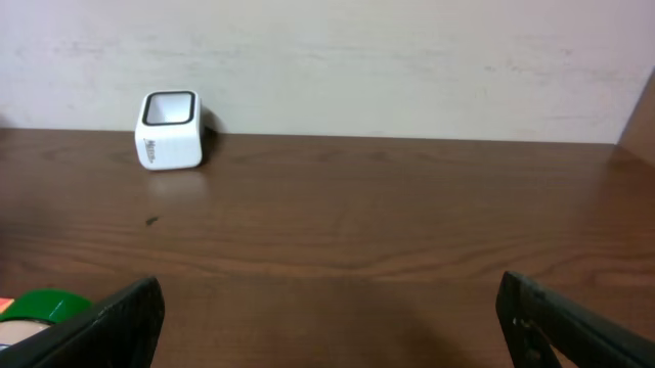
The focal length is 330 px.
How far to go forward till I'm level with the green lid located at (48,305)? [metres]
about 0.085 m
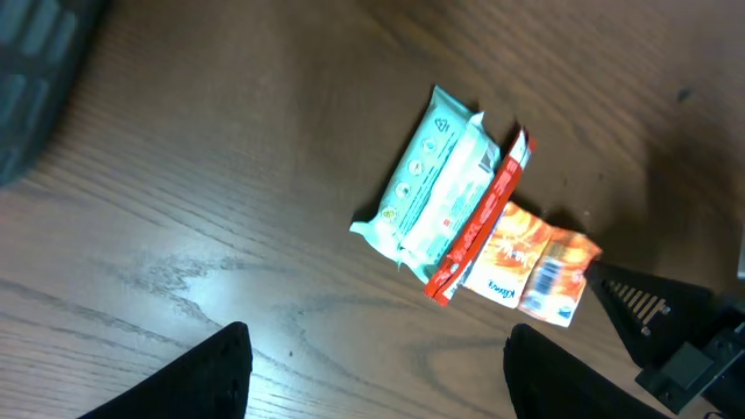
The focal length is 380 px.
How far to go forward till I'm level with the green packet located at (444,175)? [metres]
about 0.187 m
